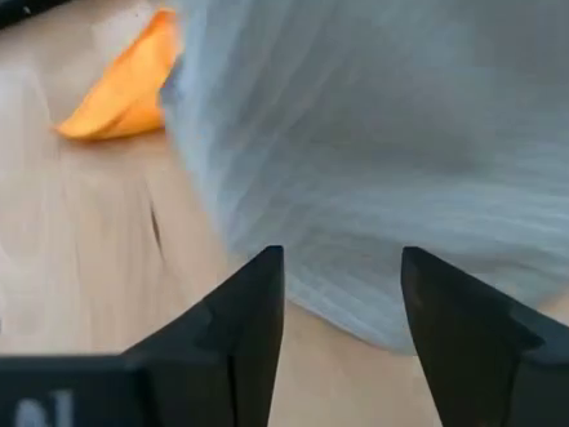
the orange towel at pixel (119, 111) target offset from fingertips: left: 12.8 centimetres, up: 1.4 centimetres, forward: 16.3 centimetres
